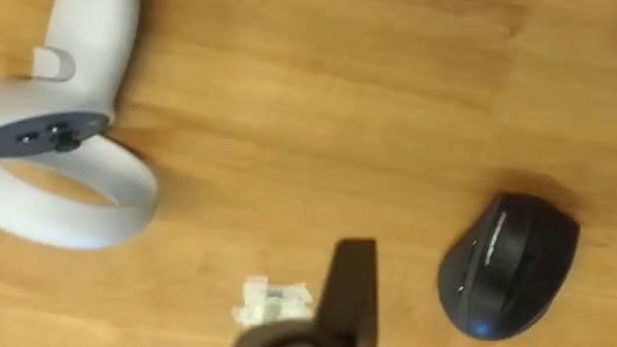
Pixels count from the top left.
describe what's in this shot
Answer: A wood surface seen from above with a white VR-style controller on the left, a black mouse on the right, a small crumpled-looking white thing near the bottom and a blurry dark part poking in from the bottom edge.
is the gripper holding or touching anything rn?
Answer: It doesn't look like it's holding anything, though the dark part at the bottom edge is too blurry to be sure about contact.
What's the camera's distance to the white handled controller at pixel column 91, row 24 in mm? Format: JSON
Answer: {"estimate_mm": 414}
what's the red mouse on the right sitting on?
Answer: it's black, not red; on a wooden surface
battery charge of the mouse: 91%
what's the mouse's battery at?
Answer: The mouse's battery is at 91%.
